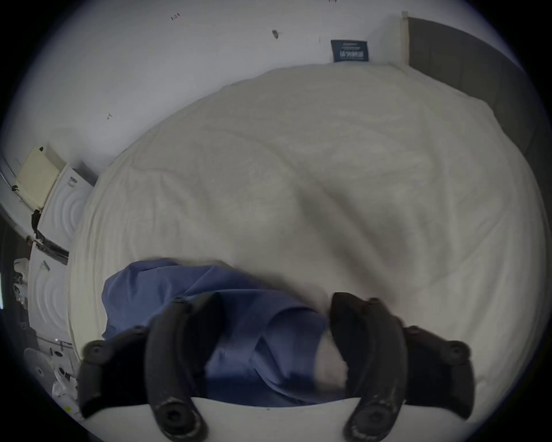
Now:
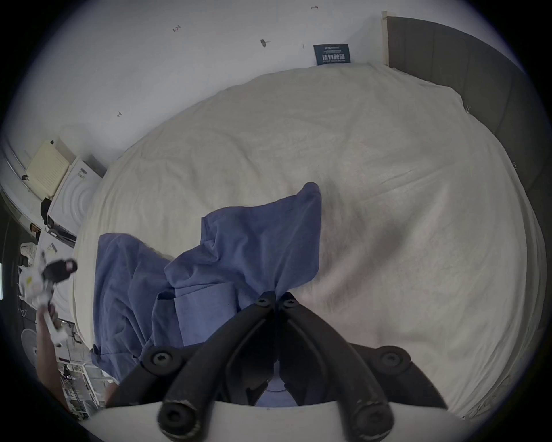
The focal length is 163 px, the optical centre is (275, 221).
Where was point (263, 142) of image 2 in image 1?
[325, 155]
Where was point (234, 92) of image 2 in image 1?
[246, 85]
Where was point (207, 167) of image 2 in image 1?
[228, 192]
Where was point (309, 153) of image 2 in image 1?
[408, 185]
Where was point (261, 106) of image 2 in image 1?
[295, 100]
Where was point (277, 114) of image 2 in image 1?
[327, 111]
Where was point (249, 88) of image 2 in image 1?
[265, 81]
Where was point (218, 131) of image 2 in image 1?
[235, 132]
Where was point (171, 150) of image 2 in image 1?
[167, 159]
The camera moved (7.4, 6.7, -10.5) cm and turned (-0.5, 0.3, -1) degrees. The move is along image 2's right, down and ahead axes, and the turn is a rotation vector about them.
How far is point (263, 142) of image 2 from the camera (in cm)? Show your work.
In image 1: (325, 155)
Lens distortion: too large to triangulate
Depth ≈ 26.5 cm
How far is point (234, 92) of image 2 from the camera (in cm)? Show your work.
In image 1: (246, 85)
Lens distortion: too large to triangulate
Depth ≈ 50.6 cm
